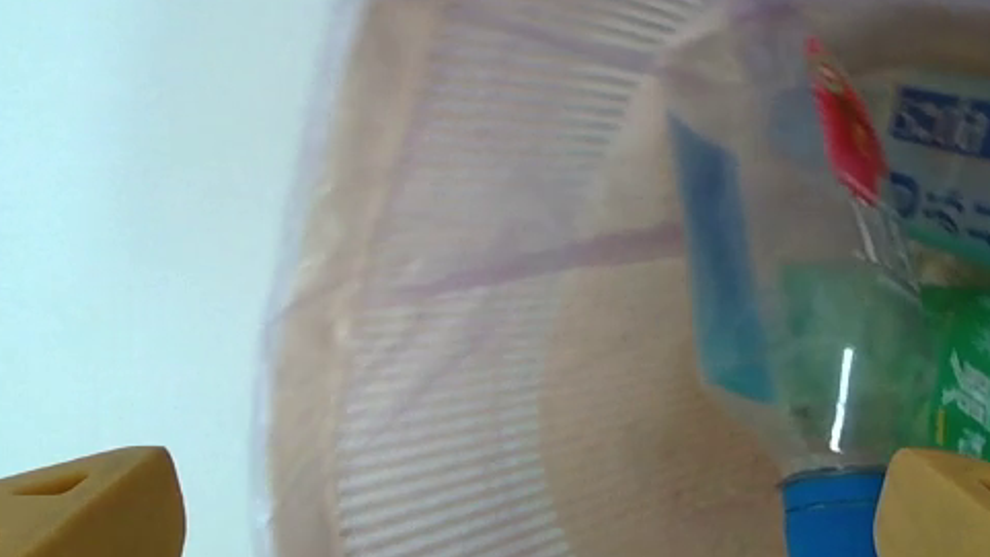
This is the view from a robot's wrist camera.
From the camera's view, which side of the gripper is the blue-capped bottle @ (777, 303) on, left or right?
right
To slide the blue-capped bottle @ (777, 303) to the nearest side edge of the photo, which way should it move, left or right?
right
